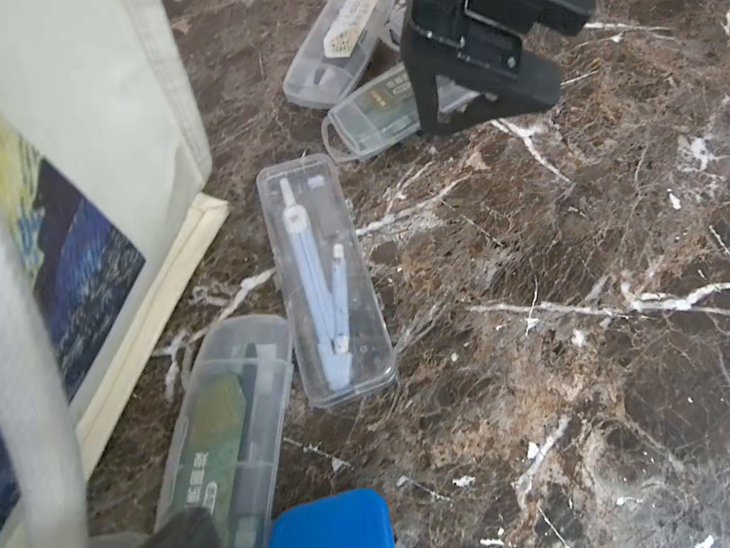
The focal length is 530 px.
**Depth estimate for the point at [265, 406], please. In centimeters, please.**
26.4 cm

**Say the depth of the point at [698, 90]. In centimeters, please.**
33.6 cm

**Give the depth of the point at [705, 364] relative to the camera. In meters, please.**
0.255 m

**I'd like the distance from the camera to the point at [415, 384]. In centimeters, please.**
27.5 cm

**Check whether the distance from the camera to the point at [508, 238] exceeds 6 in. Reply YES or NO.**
YES

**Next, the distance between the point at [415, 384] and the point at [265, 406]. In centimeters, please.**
7.1 cm

